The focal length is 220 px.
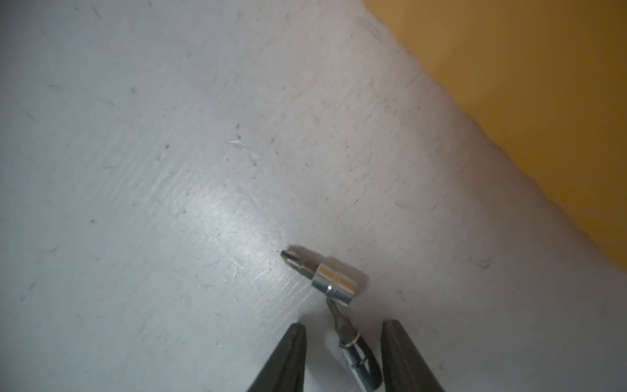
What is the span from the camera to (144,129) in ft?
0.29

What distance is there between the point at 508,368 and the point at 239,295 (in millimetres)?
122

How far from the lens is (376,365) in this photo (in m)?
0.09

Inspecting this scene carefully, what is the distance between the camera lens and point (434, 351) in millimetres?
95

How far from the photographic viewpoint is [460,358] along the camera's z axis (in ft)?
0.31

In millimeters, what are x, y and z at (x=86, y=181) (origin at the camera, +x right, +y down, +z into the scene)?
(-98, -8, 91)

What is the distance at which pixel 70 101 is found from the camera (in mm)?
88

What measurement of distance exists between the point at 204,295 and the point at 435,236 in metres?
0.10

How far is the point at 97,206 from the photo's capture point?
3.65 inches

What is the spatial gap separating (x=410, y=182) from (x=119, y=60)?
0.409ft

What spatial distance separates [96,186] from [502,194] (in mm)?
168

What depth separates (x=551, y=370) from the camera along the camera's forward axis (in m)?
0.10

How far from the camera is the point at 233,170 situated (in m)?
0.09

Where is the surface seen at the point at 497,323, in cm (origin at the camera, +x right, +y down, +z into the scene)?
(7.6, 4.9, 9.4)
